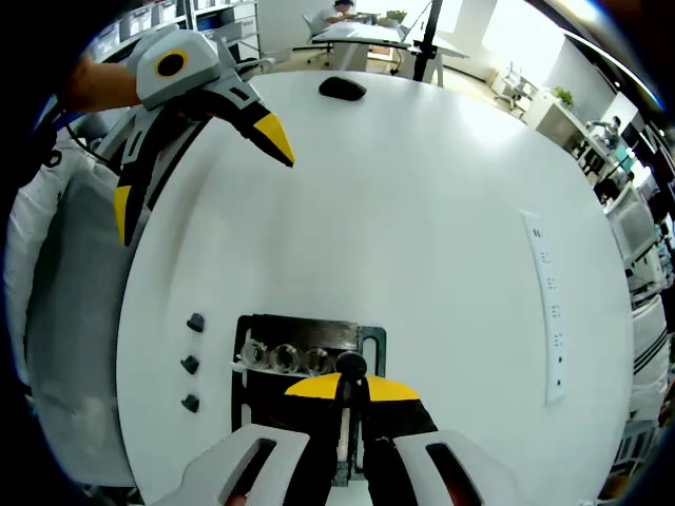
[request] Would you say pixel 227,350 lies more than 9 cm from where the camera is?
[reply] Yep.
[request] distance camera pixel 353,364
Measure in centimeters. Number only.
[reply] 12.1
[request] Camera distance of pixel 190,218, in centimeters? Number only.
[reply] 22.9
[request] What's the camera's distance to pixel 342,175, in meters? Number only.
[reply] 0.265
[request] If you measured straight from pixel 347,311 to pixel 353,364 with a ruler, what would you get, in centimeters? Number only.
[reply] 8.5
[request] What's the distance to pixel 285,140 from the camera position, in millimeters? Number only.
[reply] 147
